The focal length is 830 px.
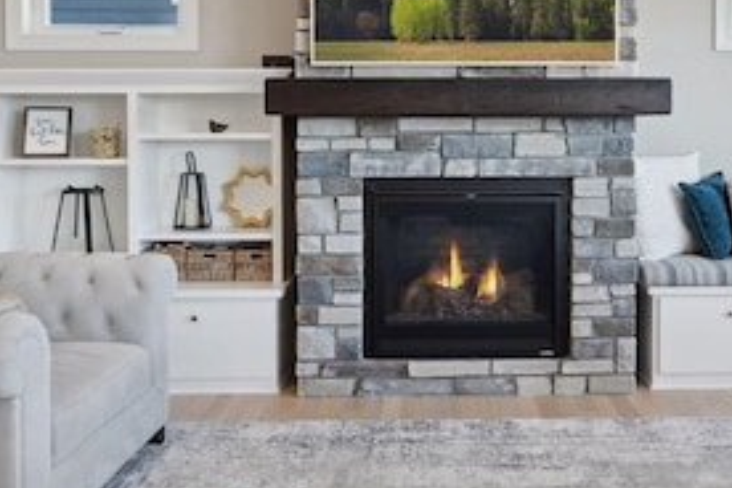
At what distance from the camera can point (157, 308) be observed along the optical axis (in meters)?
3.33

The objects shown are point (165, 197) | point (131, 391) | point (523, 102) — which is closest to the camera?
point (131, 391)

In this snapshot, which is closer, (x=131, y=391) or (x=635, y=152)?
(x=131, y=391)

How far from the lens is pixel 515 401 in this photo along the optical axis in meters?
3.81

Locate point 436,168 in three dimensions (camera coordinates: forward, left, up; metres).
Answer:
(3.83, -0.34, 0.36)

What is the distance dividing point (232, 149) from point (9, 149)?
3.68 ft

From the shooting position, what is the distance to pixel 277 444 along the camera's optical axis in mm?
3390

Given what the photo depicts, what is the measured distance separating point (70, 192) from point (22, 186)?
259mm

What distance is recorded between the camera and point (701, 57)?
13.8 feet

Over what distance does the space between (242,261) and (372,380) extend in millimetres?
858

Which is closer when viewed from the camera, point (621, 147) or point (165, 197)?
point (621, 147)

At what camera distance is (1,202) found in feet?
14.4

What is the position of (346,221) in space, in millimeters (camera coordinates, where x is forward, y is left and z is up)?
(3921, 78, 118)

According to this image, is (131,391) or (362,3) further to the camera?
(362,3)

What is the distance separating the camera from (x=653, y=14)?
4178 mm

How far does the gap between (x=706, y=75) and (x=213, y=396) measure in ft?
9.76

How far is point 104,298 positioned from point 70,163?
1140 mm

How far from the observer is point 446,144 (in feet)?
12.5

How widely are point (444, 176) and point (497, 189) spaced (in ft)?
0.84

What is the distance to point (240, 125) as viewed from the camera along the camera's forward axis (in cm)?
435

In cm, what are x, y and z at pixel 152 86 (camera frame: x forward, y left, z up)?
(404, 100, 77)

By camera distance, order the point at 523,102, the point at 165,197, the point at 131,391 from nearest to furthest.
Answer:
the point at 131,391 → the point at 523,102 → the point at 165,197

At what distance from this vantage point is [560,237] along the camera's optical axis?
385 centimetres
